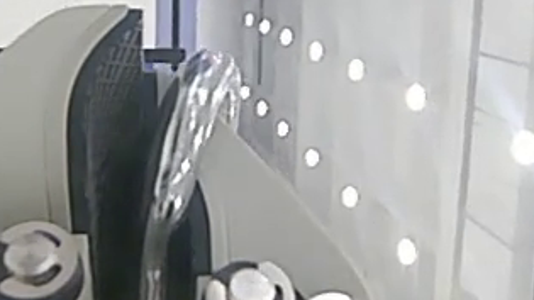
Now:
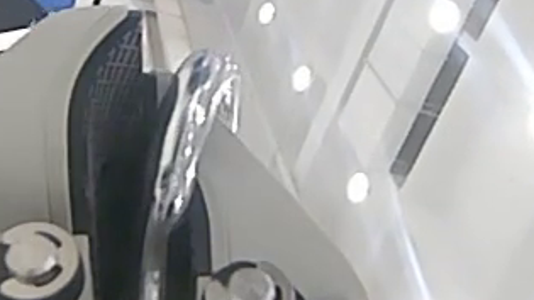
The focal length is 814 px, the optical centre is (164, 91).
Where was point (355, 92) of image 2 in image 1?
[465, 249]
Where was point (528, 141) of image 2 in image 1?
out of view
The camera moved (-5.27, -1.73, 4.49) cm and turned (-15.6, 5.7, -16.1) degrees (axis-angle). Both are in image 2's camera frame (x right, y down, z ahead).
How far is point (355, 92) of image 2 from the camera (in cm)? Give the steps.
Match in image 1: (465, 249)
Lens distortion: small
Corrected for the turn = (465, 249) rotated by (15.6, -5.7, 16.1) degrees = (348, 89)
Disparity in x = 348 − 355 = -7 px, too small to triangulate
Depth by eye ≈ 941.8 cm
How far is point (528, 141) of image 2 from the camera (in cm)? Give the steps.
Match in image 1: out of view, so can't triangulate
Depth by eye ≈ 759.8 cm
